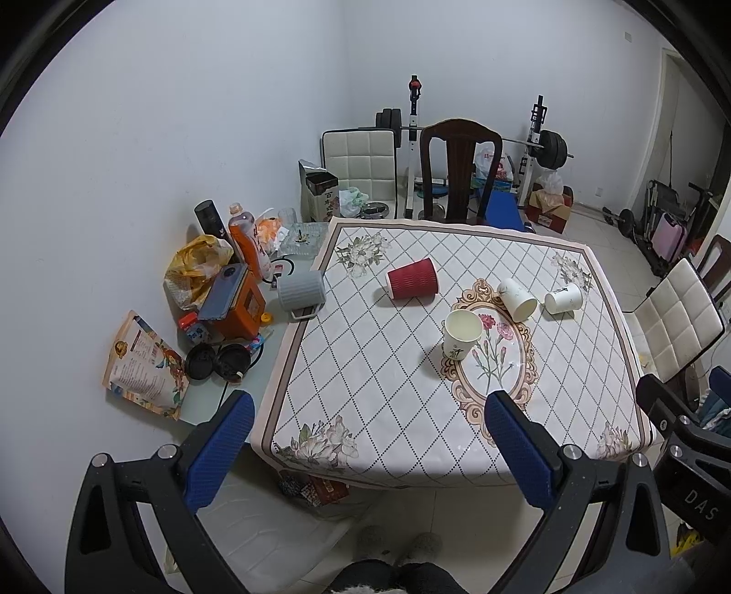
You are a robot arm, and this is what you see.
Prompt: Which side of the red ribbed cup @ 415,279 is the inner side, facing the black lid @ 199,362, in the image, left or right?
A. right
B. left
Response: B. left

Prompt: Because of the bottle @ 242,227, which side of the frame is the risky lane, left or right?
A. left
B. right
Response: A. left

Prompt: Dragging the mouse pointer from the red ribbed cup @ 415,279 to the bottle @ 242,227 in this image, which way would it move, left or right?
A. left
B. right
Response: A. left

